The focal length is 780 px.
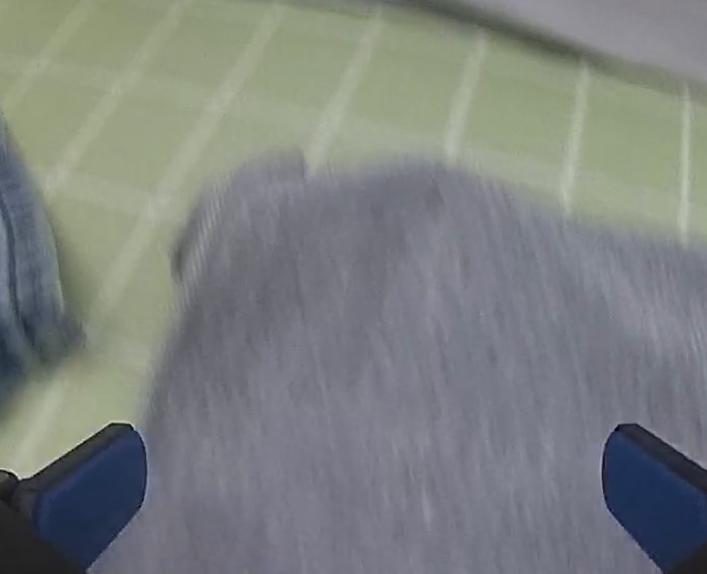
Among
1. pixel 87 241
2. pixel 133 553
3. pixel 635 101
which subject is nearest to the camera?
pixel 133 553

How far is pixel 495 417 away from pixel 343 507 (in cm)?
4.5

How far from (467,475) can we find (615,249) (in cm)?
8.4

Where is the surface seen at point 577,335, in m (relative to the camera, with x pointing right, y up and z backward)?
(0.061, -0.014, -0.203)

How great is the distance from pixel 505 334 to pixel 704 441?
6.2 cm

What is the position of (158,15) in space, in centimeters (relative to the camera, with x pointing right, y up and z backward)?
(-7.7, 10.5, -27.8)

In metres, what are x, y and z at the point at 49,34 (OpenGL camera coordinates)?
(-0.121, 0.098, -0.274)

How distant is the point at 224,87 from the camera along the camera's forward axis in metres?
0.255

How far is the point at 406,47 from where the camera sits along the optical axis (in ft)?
0.876

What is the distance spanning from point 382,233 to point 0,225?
0.111 m

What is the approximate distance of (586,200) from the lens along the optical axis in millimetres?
229

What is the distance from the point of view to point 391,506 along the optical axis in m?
0.178

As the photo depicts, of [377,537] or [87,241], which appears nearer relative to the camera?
[377,537]

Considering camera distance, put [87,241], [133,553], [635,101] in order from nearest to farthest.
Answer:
[133,553] < [87,241] < [635,101]

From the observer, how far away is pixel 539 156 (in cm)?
23.8

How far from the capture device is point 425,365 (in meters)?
0.198

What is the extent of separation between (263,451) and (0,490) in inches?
3.87

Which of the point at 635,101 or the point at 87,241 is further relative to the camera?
the point at 635,101

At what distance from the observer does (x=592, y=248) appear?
218 mm

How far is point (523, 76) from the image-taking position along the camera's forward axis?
0.259 meters

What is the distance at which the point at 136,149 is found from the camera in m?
0.240

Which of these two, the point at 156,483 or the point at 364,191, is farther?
the point at 364,191
